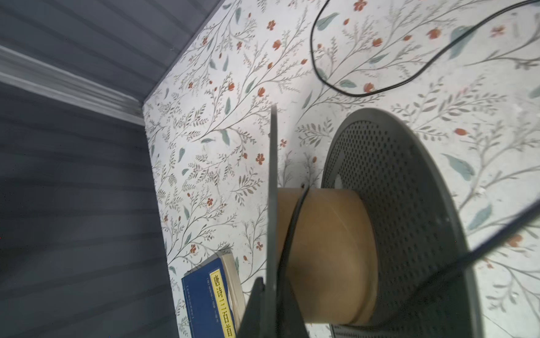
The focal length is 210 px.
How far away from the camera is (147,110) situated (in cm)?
54.5

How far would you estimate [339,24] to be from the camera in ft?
0.933

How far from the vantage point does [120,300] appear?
1.256ft

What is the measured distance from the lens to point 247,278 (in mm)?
314

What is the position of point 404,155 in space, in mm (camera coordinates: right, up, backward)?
(63, 6, -96)

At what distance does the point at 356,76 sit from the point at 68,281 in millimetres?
532

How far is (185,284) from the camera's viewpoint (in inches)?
14.56

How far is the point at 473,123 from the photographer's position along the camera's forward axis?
0.647 ft

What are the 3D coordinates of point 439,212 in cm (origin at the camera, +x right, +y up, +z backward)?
(6.3, -1.5, -7.7)

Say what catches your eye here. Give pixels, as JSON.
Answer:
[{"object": "cable", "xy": [294, 222]}, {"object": "grey perforated spool", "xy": [406, 209]}]

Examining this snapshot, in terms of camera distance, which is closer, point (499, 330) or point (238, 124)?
point (499, 330)

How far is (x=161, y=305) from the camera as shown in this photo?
1.411 feet

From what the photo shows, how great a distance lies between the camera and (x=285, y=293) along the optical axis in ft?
0.264

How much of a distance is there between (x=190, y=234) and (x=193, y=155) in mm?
145

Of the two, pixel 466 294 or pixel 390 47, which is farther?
pixel 390 47

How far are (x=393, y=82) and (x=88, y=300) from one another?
554 millimetres

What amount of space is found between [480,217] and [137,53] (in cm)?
66.4

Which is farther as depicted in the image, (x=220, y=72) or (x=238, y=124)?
(x=220, y=72)
